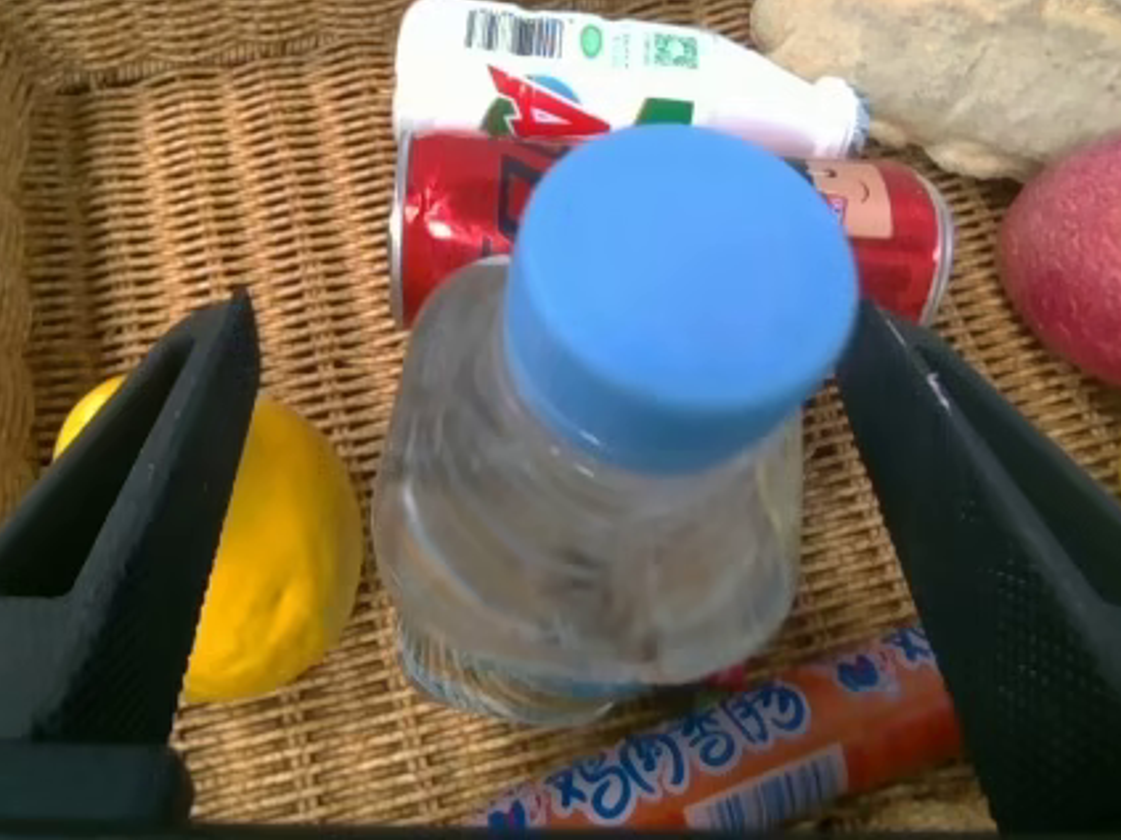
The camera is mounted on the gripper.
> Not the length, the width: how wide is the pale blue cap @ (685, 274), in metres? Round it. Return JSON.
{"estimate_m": 0.03}
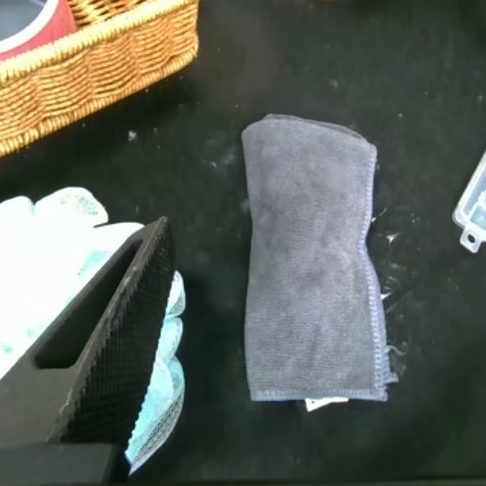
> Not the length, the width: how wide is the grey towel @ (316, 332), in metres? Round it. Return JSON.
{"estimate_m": 0.08}
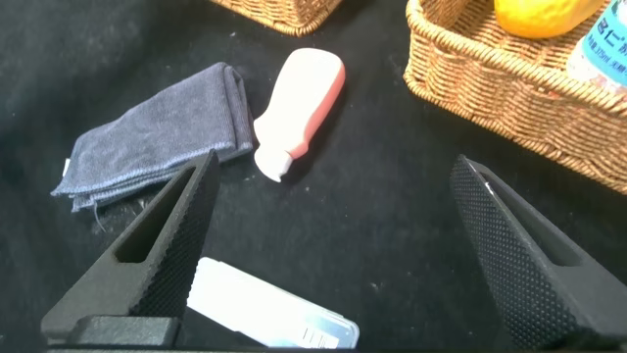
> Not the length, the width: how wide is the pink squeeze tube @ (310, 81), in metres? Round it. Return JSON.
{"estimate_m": 0.05}
